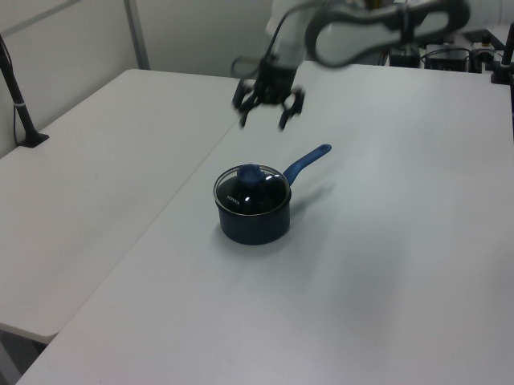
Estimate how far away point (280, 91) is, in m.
1.01
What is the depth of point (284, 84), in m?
0.97
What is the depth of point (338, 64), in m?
0.82
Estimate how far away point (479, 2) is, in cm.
76.7
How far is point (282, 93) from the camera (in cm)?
101.1
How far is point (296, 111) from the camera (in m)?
1.05
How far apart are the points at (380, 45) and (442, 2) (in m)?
0.11
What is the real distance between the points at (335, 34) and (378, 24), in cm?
6.9
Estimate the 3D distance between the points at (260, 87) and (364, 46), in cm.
25.6
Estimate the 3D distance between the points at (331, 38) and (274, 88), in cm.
20.3
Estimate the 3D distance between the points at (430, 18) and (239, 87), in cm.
38.7
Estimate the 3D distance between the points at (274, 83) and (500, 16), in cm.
40.4
